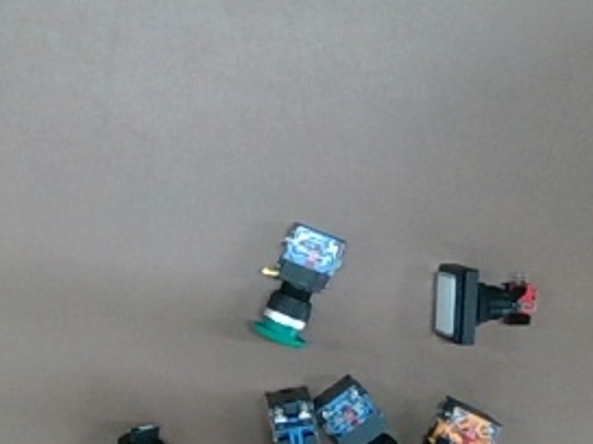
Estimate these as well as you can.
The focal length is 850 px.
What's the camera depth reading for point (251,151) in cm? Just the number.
56.8
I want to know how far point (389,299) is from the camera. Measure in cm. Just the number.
58.7
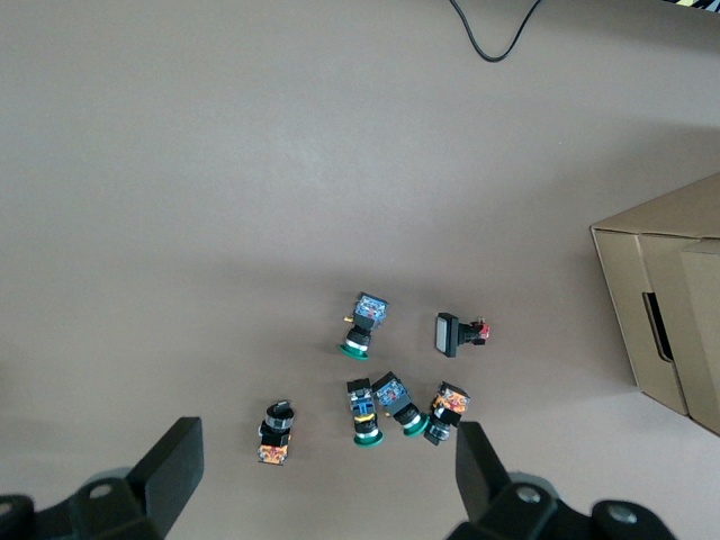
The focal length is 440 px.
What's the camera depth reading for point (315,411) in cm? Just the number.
56.6
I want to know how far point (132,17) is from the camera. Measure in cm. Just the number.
48.6
